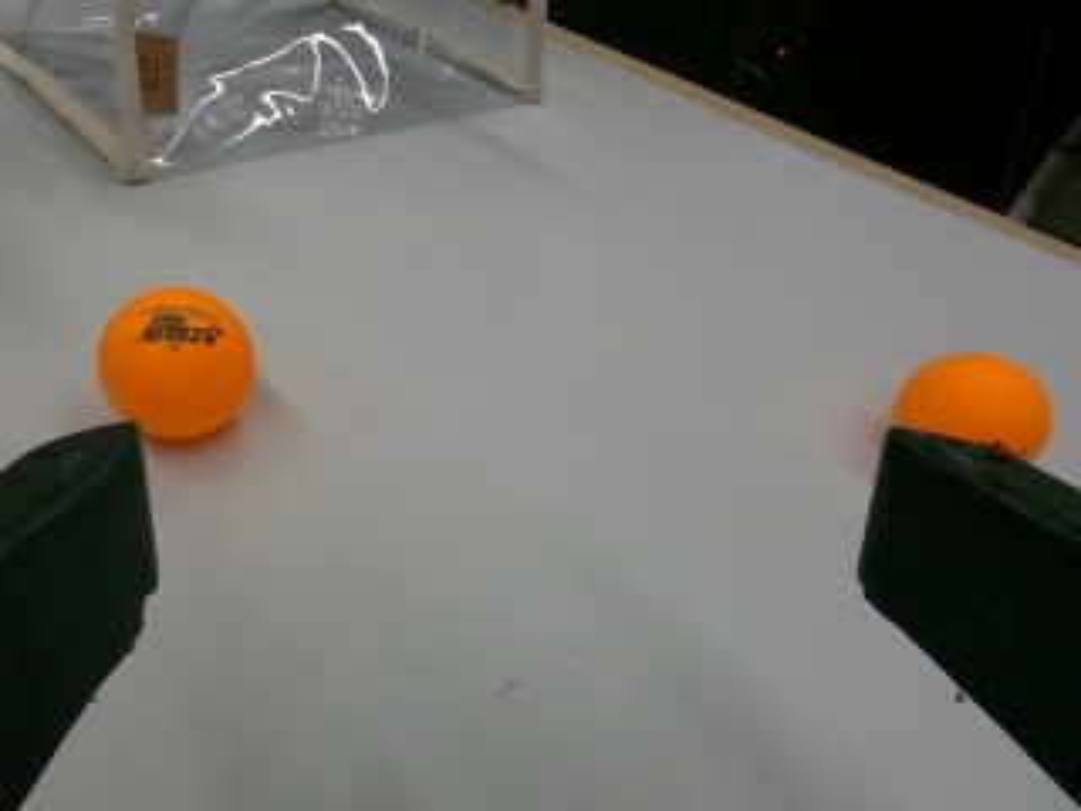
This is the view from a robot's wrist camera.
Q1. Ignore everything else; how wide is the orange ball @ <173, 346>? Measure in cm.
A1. 3.7 centimeters

